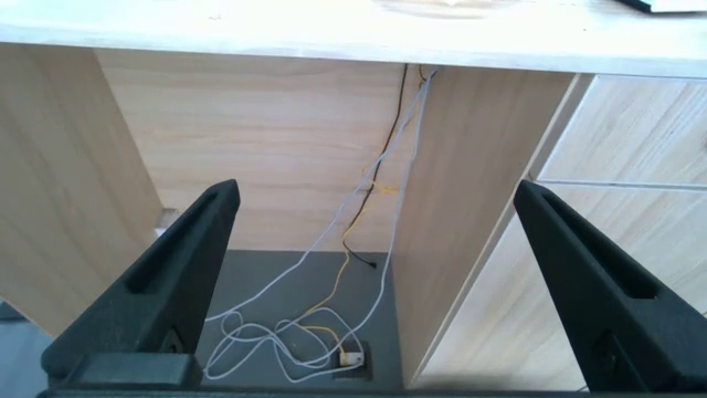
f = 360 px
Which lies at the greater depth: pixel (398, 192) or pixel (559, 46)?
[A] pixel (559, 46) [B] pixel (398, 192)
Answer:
B
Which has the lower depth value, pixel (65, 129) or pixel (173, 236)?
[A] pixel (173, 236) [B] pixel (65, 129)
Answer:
A
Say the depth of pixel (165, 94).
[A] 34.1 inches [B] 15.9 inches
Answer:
A
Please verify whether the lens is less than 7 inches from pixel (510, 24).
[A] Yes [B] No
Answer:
B
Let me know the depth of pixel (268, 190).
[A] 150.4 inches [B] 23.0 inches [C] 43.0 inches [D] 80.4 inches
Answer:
C
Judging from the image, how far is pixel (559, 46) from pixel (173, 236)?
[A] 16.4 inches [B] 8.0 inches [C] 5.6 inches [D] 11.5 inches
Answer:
D
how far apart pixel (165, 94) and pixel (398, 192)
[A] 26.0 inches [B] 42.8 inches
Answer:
A
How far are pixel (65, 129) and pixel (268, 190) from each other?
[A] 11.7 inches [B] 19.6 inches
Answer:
B
